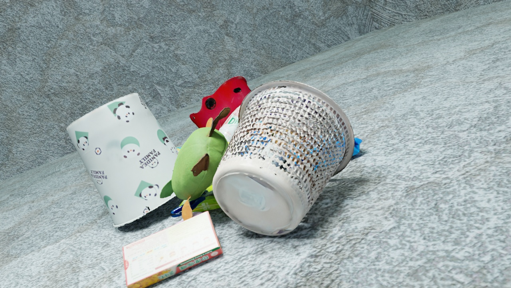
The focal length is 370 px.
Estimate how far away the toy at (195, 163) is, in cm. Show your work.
Endpoints: (228, 107), (181, 215)
Real span ≈ 22.6 cm
Span in the image = √((228 − 181)² + (215 − 107)²) = 118 px
Distance = focal length × real span ÷ span in the image = 370 × 22.6 ÷ 118 = 70.9 cm
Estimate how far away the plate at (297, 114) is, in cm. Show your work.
Endpoints: (264, 113), (325, 117)
Real span ≈ 17.4 cm
Span in the image = √((325 − 264)² + (117 − 113)²) = 61 px
Distance = focal length × real span ÷ span in the image = 370 × 17.4 ÷ 61 = 105.5 cm
